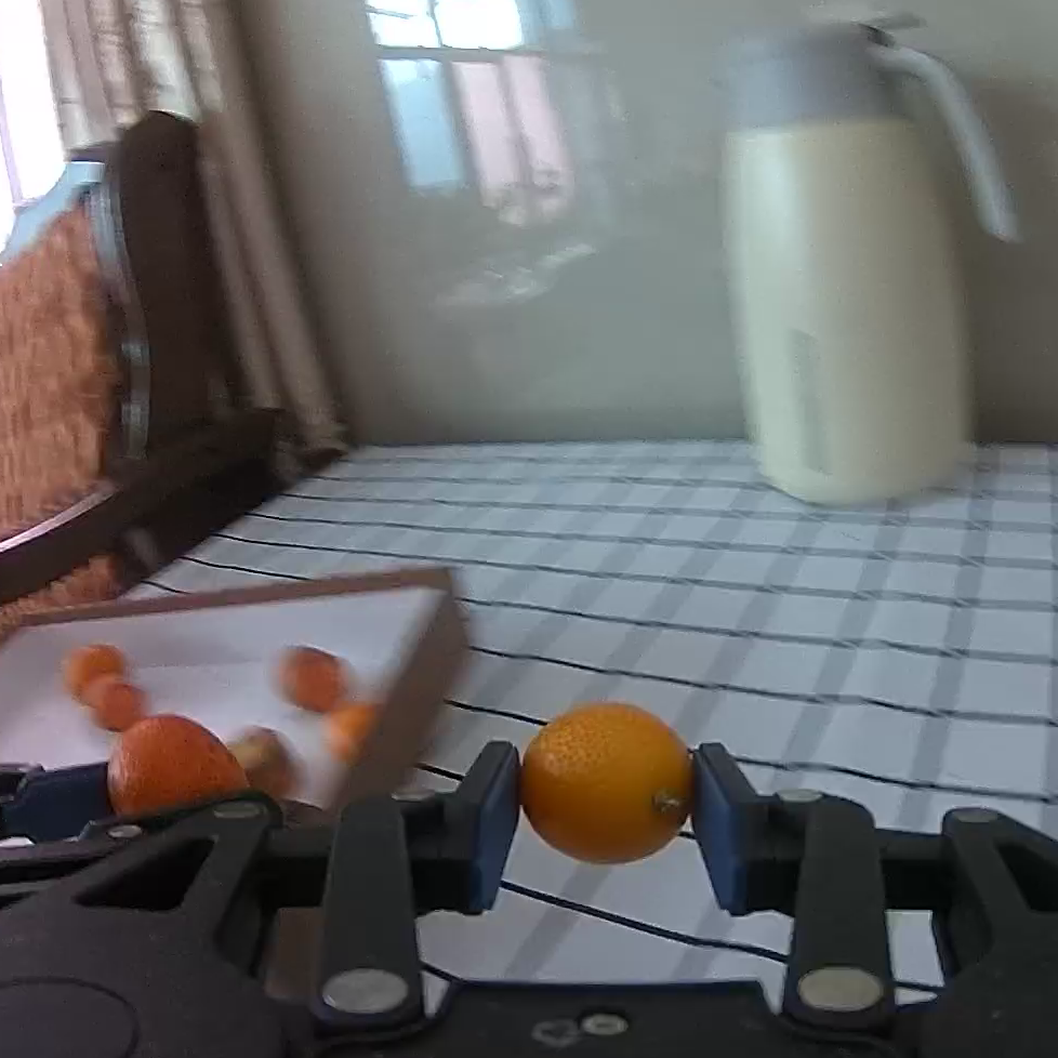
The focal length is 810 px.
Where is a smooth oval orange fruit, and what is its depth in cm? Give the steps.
Location: (604, 775)
Edges: (606, 703), (606, 863)
Span in the image = 863 - 703 = 160 px
True span ~ 2.9 cm
Depth = focal length * true span / span in the image = 810 * 2.9 / 160 = 14.7 cm
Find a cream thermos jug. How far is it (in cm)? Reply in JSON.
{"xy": [838, 233], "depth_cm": 38.7}
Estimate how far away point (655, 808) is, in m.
0.134
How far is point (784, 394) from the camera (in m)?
0.439
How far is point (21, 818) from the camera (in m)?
0.159
